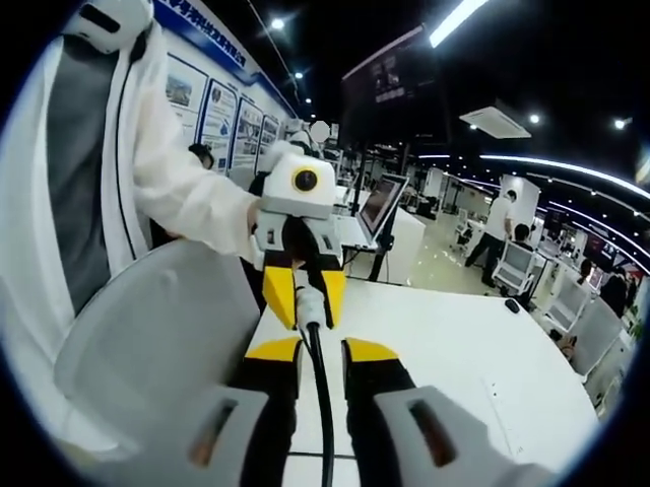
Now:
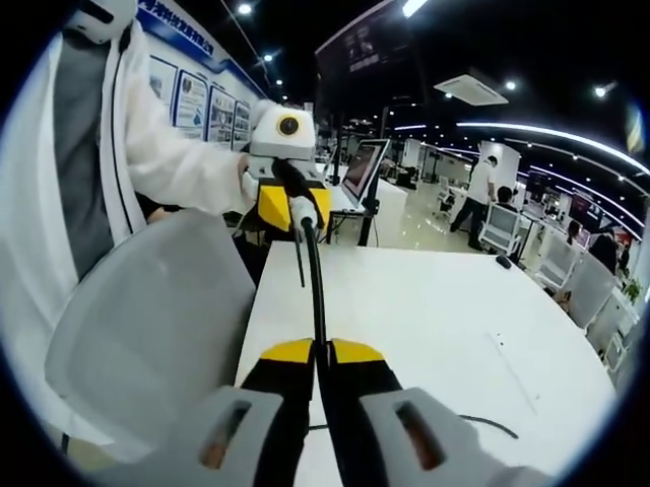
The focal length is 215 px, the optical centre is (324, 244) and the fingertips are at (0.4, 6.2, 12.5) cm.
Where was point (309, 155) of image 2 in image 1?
[326, 212]
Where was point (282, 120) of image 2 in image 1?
[298, 173]
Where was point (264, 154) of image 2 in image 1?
[276, 210]
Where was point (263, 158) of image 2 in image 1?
[275, 215]
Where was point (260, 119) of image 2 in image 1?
[274, 166]
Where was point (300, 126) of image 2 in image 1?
[318, 180]
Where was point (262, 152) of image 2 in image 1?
[274, 208]
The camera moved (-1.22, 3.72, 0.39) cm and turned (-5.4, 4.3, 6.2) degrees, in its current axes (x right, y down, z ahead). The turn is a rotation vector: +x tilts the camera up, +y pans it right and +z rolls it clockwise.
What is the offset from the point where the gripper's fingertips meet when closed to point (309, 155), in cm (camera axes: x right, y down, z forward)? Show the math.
In image 1: (326, 212)
Lens distortion: too large to triangulate
Depth ≈ 25.5 cm
Right of the camera ≈ -1.9 cm
Down from the camera ≈ -11.3 cm
Offset = (right, down, depth) − fingertips = (-1.9, -11.3, 25.5) − (0.4, 6.2, 12.5) = (-2.3, -17.5, 13.0) cm
Between the fingers? no
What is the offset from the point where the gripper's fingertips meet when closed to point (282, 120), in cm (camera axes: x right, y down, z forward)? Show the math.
In image 1: (298, 173)
Lens distortion: too large to triangulate
Depth ≈ 21.7 cm
Right of the camera ≈ -4.8 cm
Down from the camera ≈ -14.6 cm
Offset = (right, down, depth) − fingertips = (-4.8, -14.6, 21.7) − (0.4, 6.2, 12.5) = (-5.2, -20.8, 9.2) cm
Between the fingers? no
